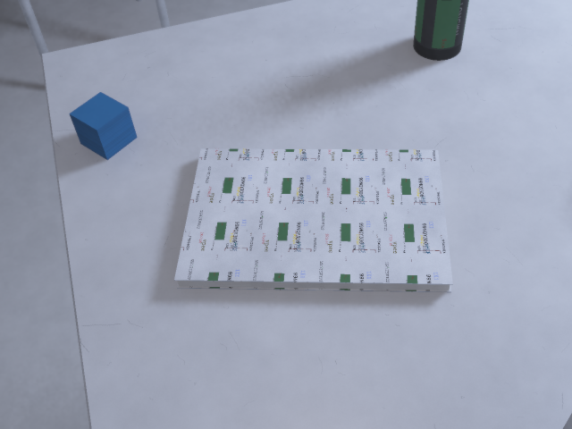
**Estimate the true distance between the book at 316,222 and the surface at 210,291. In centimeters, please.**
12 cm

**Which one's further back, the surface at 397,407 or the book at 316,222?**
The book at 316,222

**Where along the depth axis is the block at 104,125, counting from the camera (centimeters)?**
73 cm

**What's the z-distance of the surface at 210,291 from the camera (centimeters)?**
64 cm

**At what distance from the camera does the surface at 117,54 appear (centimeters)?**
88 cm

